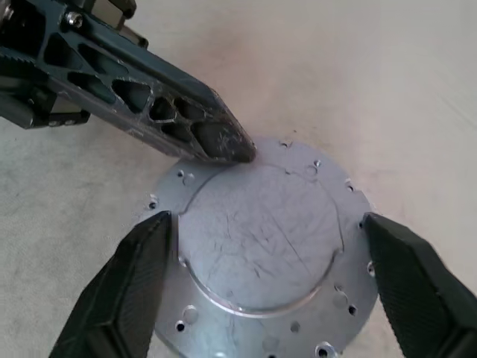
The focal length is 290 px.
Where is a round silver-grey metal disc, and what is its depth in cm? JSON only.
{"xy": [269, 280], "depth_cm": 9.1}
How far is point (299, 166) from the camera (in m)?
0.11
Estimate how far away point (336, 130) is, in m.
0.18
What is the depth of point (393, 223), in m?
0.09
